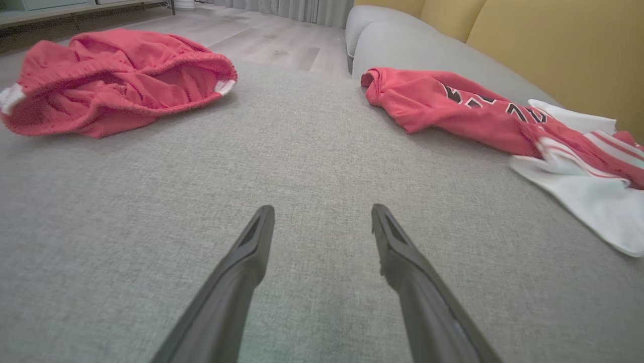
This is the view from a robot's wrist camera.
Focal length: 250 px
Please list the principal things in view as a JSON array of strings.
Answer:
["red garment with a white patch at each side", "red and white garment with dark lettering", "yellow cushions", "grey upholstered seat", "wooden floor", "grey curtain", "two gripper fingers"]
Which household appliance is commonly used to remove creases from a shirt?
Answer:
A clothes iron.
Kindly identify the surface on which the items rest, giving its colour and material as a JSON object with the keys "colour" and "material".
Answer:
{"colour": "grey", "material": "fabric"}
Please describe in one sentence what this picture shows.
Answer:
Two dark gripper fingers extend over a grey fabric surface on which red and white garments lie, with yellow cushions and a wooden floor visible in the background.
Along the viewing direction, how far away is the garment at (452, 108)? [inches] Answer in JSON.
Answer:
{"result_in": 9.3}
